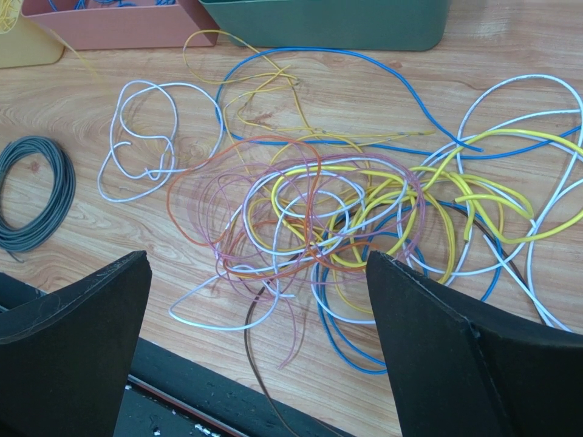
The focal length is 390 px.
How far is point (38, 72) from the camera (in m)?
0.451
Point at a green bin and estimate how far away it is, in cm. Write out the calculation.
Location: (359, 25)
Endpoints: (218, 25), (444, 25)
Apparent size = 444 − 218 = 226 px
Physical size ≈ 17.0 cm
Depth = focal length × physical size / apparent size = 390 × 17.0 / 226 = 29.3 cm
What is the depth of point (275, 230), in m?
0.302
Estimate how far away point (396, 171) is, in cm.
27.4
